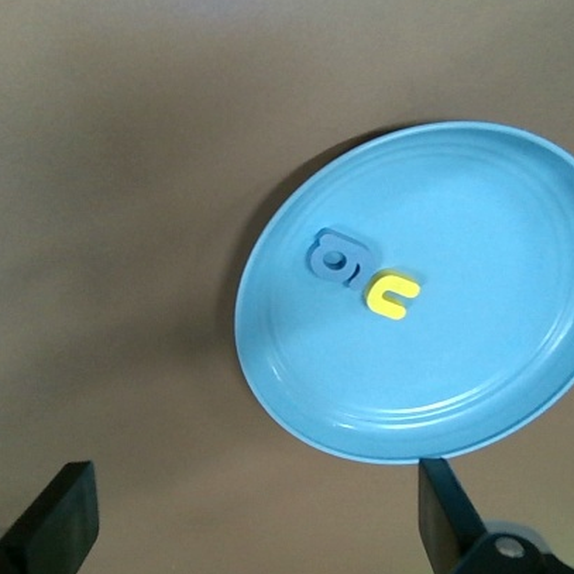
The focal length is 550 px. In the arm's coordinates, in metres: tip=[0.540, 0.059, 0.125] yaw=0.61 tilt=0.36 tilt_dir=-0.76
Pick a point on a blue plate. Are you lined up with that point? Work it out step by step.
Blue plate: at (475, 213)
Where the gripper would land: (252, 293)
Gap right in the image: about 0.113 m
Gap up in the image: about 0.029 m
Image right, in the arm's axes = (cos(yaw), sin(yaw)) = (cos(0.61), sin(0.61)) = (0.820, 0.573)
Image up, in the arm's axes = (-sin(yaw), cos(yaw)) = (-0.573, 0.820)
Move = gap right * image right + gap up * image up = 0.113 * (0.820, 0.573) + 0.029 * (-0.573, 0.820) = (0.076, 0.089) m
Goal = tip + move = (0.540, 0.059) + (0.076, 0.089) = (0.616, 0.148) m
Distance to move = sqrt(0.076^2 + 0.089^2) = 0.117 m
Lined up (within 0.02 m)? 0.117 >= 0.02, so no
